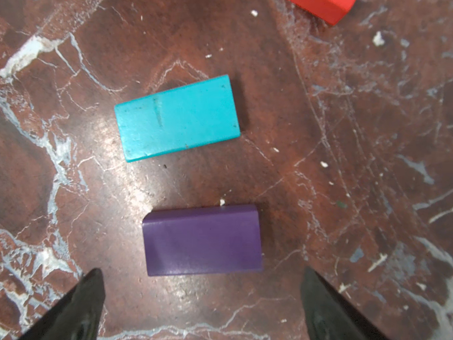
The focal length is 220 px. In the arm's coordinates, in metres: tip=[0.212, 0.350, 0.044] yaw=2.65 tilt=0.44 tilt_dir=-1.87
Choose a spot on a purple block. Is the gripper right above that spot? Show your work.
Purple block: at (201, 241)
Where the gripper would land: (206, 254)
Gap right in the picture ≈ -0.002 m
Gap up in the picture ≈ 0.007 m
Picture right, in the arm's axes = (cos(yaw), sin(yaw)) = (cos(2.65), sin(2.65)) = (-0.882, 0.472)
Picture up, in the arm's axes = (-sin(yaw), cos(yaw)) = (-0.472, -0.882)
Move = gap right · picture right + gap up · picture up = -0.002 · (-0.882, 0.472) + 0.007 · (-0.472, -0.882) = (-0.002, -0.007) m
New position = tip + move = (0.212, 0.350) + (-0.002, -0.007) = (0.210, 0.343) m
Length of the move = √((-0.002)² + (-0.007)²) = 0.007 m
Lined up (within 0.02 m)? 0.007 < 0.02, so yes
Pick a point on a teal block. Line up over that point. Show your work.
Teal block: at (177, 117)
Where the gripper would land: (206, 254)
Gap right in the picture ≈ -0.014 m
Gap up in the picture ≈ 0.065 m
Picture right, in the arm's axes = (cos(yaw), sin(yaw)) = (cos(2.65), sin(2.65)) = (-0.882, 0.472)
Picture up, in the arm's axes = (-sin(yaw), cos(yaw)) = (-0.472, -0.882)
Move = gap right · picture right + gap up · picture up = -0.014 · (-0.882, 0.472) + 0.065 · (-0.472, -0.882) = (-0.018, -0.064) m
New position = tip + move = (0.212, 0.350) + (-0.018, -0.064) = (0.194, 0.286) m
Length of the move = √((-0.018)² + (-0.064)²) = 0.066 m
Lined up to begin with (within 0.02 m)? 0.066 ≥ 0.02, so no
